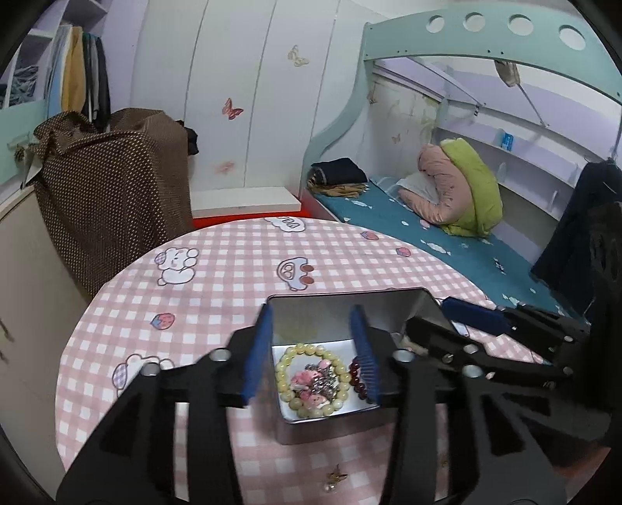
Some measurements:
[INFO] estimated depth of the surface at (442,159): 125.1 centimetres
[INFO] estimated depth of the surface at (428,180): 135.8 centimetres
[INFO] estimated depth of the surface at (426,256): 39.1 centimetres
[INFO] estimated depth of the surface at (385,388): 6.5 centimetres
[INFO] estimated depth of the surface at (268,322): 10.9 centimetres
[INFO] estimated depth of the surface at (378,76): 129.2 centimetres
